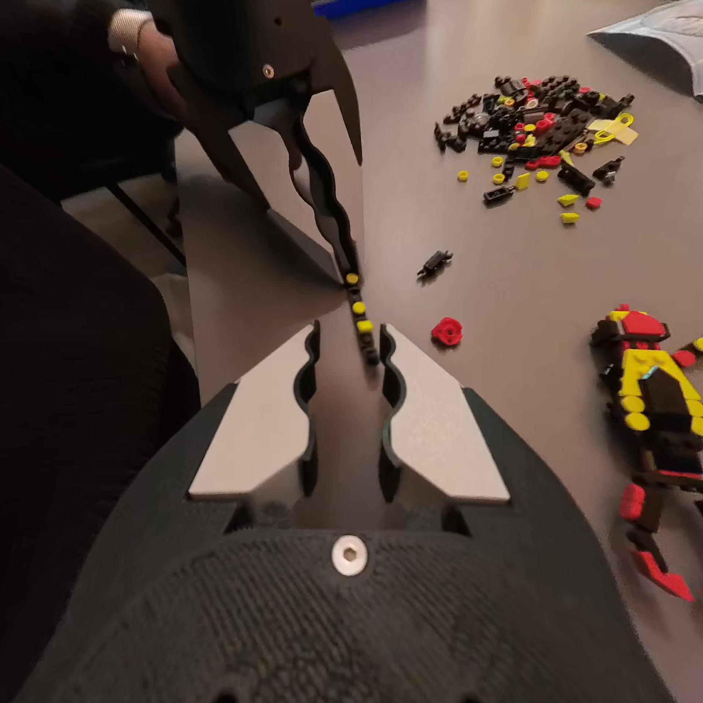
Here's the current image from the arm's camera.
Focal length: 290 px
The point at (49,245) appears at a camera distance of 18.0 cm.
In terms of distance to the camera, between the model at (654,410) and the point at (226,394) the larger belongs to the model at (654,410).
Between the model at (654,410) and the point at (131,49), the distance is 36.2 cm.
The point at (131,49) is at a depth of 19.2 cm.
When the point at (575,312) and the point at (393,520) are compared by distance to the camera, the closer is the point at (393,520).
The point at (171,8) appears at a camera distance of 13.2 cm.
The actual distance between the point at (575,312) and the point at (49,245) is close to 32.3 cm.
